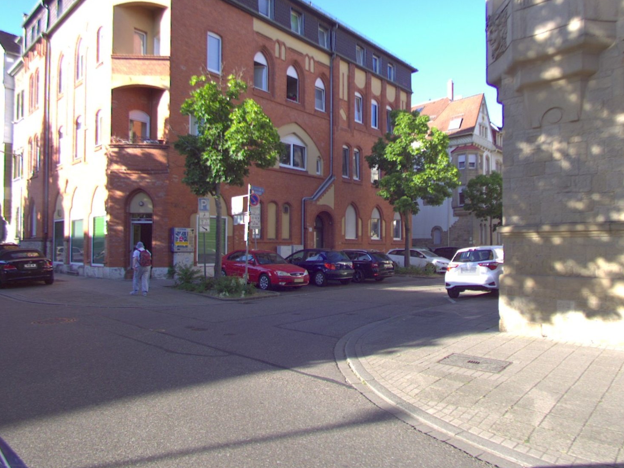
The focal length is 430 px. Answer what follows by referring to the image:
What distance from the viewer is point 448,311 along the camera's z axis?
995 centimetres

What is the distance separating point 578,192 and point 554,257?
100cm

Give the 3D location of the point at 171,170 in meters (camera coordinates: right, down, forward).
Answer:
(-6.08, -2.67, 18.85)

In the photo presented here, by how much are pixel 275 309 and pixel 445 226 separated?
3479 centimetres

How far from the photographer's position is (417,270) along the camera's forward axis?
2366cm

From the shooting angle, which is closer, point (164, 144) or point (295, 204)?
point (164, 144)

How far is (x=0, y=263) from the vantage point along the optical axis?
16.0 metres

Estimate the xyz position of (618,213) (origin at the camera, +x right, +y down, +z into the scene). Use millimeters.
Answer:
(4347, -288, 5824)

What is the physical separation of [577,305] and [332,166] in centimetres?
2092

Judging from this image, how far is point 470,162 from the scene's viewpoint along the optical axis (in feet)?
136

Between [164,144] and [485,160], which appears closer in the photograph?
[164,144]

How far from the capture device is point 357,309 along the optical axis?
443 inches

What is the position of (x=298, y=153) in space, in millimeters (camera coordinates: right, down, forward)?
(-770, -4773, 26001)

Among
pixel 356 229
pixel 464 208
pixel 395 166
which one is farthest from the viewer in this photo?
pixel 464 208

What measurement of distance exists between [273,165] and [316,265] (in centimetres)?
485

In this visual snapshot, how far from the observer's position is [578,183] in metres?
6.22

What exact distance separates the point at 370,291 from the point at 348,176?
11436 millimetres

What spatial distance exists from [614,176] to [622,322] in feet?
6.66

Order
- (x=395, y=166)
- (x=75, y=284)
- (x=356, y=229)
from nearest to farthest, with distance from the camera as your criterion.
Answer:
(x=75, y=284) → (x=395, y=166) → (x=356, y=229)

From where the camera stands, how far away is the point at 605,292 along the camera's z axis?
19.2ft

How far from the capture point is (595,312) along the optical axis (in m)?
5.99

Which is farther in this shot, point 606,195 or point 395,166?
point 395,166

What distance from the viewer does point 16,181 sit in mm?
29603
